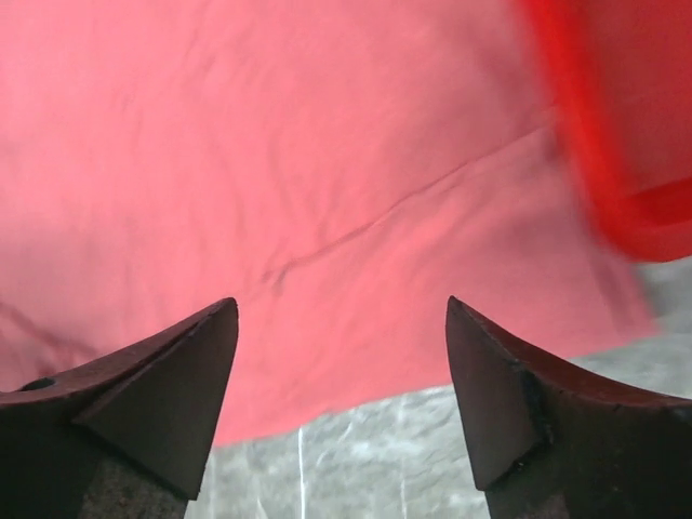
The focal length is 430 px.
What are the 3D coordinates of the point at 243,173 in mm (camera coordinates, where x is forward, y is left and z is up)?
(284, 74, 56)

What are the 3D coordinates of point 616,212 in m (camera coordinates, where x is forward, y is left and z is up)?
(0.155, -0.097, 0.017)

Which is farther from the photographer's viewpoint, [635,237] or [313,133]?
[313,133]

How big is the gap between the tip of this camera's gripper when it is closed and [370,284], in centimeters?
12.0

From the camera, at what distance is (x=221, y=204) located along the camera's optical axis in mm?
293

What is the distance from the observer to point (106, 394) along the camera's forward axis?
7.3cm

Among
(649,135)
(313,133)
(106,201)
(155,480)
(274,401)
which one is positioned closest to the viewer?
(155,480)

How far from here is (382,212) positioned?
259 mm

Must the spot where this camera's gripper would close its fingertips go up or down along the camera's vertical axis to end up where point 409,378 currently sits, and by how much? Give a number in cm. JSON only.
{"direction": "down", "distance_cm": 5.9}

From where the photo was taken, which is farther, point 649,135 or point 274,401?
point 274,401

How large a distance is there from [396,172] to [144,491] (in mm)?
205

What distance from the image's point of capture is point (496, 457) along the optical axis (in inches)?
3.71

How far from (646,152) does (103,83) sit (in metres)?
0.353

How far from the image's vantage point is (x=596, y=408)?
0.186 feet

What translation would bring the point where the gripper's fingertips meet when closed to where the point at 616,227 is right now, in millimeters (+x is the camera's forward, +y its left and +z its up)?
(4, -101, 29)

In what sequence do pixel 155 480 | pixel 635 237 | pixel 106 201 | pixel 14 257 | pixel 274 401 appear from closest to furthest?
pixel 155 480 → pixel 635 237 → pixel 274 401 → pixel 106 201 → pixel 14 257

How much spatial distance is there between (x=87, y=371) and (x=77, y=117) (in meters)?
0.313

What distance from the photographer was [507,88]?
227 mm

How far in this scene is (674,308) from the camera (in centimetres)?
21.9

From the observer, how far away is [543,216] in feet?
0.759

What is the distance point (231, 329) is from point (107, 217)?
24.3cm

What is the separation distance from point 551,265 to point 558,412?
185 millimetres

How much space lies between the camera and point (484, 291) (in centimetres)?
24.7

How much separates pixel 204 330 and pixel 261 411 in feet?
0.705

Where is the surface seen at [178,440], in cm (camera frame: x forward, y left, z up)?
(10.1, 4.2, -4.4)

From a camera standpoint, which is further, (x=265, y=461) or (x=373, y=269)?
(x=265, y=461)

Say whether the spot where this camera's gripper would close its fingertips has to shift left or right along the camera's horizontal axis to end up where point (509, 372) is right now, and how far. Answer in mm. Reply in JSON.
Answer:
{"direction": "right", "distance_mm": 37}
